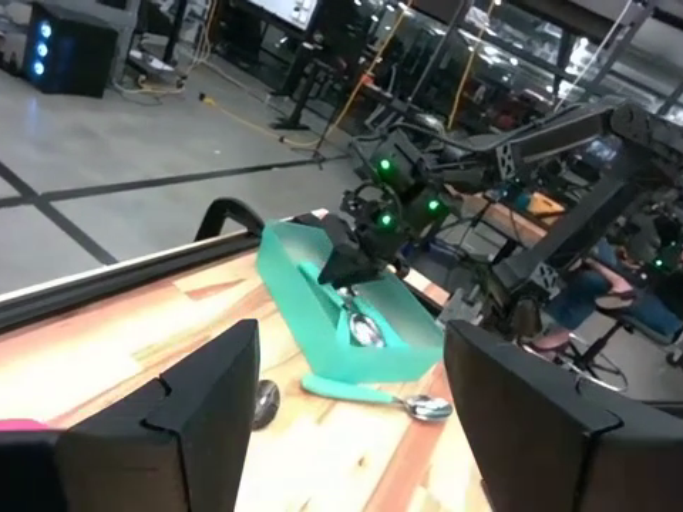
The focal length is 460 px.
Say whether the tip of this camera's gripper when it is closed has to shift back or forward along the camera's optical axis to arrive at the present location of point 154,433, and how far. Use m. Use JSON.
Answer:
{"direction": "back", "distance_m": 0.054}

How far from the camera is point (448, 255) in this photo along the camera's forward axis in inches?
116.85

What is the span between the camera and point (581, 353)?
2555 mm

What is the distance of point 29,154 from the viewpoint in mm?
2156

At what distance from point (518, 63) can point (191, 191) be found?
3073 millimetres

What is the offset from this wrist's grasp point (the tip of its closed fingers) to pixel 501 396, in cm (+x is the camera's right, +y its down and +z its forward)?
(2.5, 0.5, -2.7)

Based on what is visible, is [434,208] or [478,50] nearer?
[434,208]

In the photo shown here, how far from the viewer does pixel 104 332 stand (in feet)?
1.389

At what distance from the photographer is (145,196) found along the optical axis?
234.3 centimetres

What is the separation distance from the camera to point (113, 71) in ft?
10.587

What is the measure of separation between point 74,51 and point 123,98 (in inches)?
22.21

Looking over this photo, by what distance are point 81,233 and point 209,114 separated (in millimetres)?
2333

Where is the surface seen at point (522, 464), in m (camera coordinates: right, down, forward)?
(0.029, 0.034, 0.076)

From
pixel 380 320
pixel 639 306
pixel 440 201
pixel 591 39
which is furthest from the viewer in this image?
pixel 591 39

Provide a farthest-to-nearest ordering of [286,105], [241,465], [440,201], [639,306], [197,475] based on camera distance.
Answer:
[286,105] > [639,306] > [440,201] > [241,465] > [197,475]

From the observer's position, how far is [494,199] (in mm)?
1910

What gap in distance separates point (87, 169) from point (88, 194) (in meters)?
0.240

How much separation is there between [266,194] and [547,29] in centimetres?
280.2

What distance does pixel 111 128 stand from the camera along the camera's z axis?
281.2 centimetres

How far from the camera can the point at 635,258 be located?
216.4 centimetres

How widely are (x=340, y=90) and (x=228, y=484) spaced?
4.837m

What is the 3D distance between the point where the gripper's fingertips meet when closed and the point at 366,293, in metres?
0.590

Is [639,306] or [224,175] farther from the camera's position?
[224,175]

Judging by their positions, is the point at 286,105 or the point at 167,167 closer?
the point at 167,167

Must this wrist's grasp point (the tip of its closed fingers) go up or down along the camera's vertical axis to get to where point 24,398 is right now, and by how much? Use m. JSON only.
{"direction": "down", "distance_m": 0.089}

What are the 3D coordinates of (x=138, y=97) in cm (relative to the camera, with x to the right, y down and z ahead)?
(-157.7, -123.3, 347.7)

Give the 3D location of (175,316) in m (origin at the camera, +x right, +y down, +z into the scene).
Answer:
(-0.181, 0.066, 0.490)
